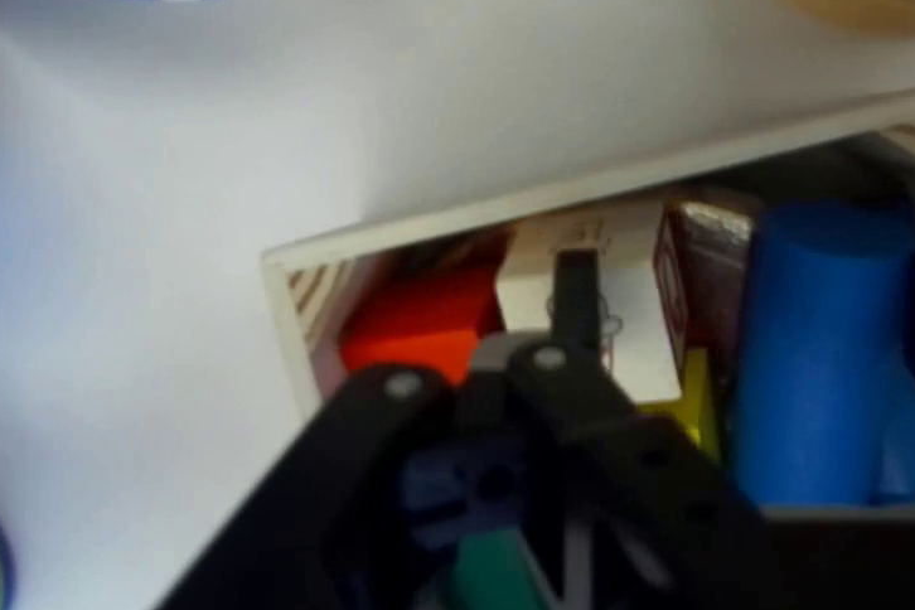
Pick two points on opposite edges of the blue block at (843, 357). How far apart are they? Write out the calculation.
Real size ≈ 3.0 cm
Endpoints: (740, 342), (901, 366)
Size in the image = √((901 − 740)² + (366 − 342)²) = 163 px
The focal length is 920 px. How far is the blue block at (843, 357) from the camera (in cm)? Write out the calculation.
Depth = focal length × real size / size in the image = 920 × 3.0 / 163 = 16.9 cm
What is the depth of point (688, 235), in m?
0.192
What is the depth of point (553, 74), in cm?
22.3
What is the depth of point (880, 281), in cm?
16.4
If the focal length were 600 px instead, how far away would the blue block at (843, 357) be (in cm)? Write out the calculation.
Depth = focal length × real size / size in the image = 600 × 3.0 / 163 = 11.0 cm
